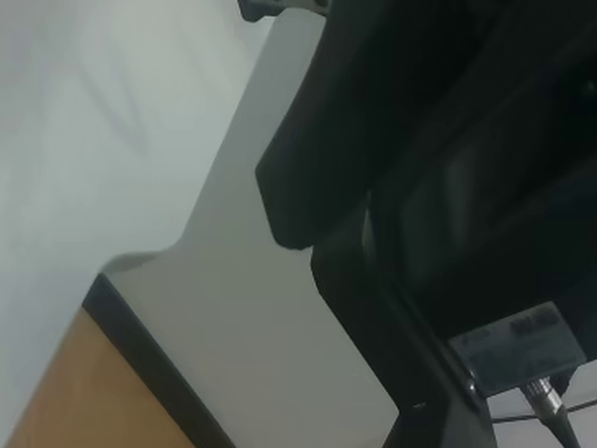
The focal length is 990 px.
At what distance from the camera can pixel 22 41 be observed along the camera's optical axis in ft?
1.071

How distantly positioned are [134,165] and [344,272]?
114 millimetres

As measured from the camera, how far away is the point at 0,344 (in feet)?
0.866

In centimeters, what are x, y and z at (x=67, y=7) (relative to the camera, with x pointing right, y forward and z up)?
(-8.5, 36.2, 8.0)

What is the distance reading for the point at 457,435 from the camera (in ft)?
1.485

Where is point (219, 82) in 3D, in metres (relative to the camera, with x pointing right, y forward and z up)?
(-0.037, 0.471, 0.067)

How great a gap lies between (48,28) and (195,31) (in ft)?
0.418

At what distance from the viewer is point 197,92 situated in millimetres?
442

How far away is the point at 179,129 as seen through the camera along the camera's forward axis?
1.355 ft

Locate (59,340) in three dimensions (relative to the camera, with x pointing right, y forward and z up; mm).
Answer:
(-70, 287, -34)

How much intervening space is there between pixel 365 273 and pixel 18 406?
0.201 meters

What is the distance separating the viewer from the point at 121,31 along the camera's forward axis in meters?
0.395

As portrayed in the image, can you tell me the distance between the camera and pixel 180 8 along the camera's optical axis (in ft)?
1.500

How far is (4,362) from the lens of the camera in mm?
263

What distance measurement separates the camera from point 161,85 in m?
0.410

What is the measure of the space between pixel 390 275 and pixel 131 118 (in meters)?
0.143
